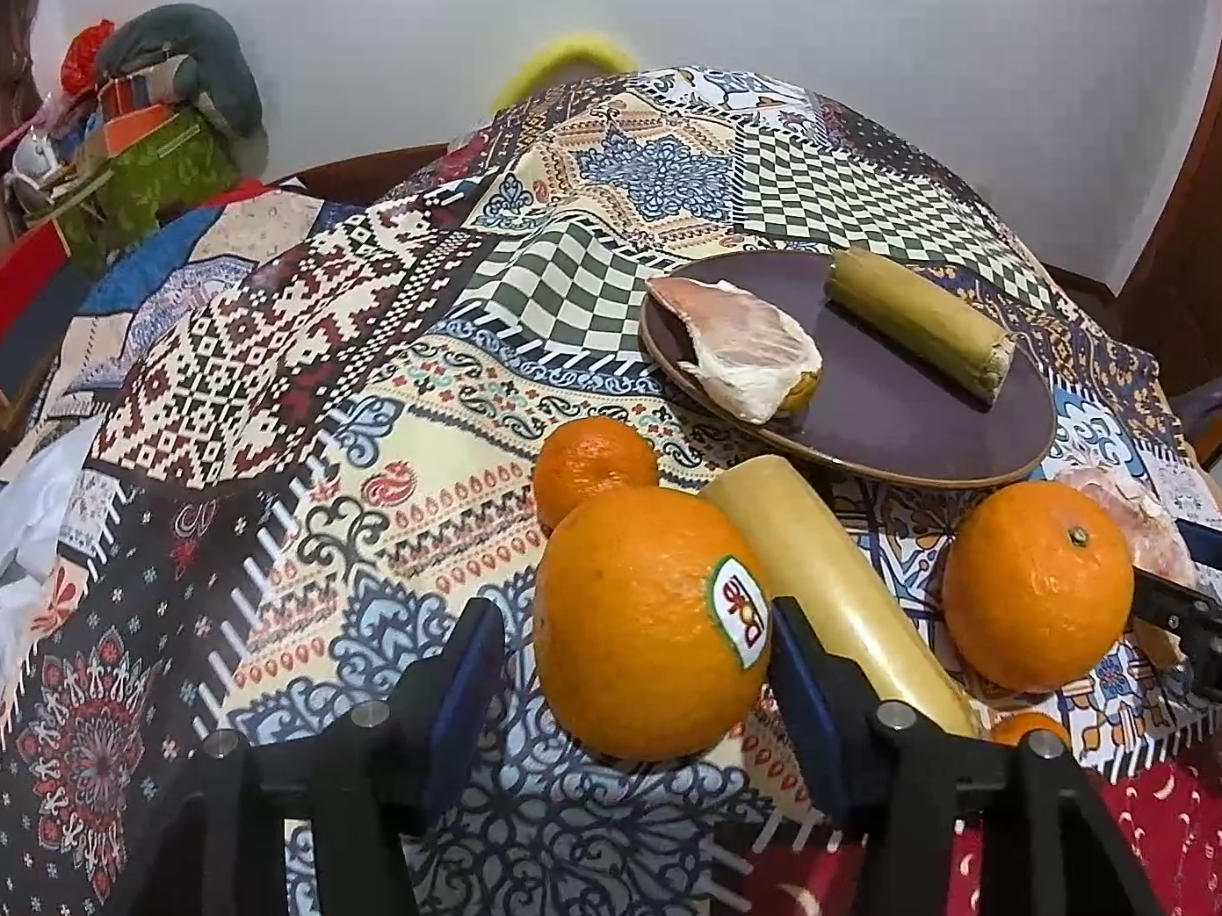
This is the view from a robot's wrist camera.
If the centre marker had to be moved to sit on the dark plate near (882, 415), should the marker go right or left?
right

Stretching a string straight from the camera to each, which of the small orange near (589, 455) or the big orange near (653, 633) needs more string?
the small orange

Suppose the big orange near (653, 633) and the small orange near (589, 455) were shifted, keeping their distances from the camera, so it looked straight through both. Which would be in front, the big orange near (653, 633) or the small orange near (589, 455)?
the big orange

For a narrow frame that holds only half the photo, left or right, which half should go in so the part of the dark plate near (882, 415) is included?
right

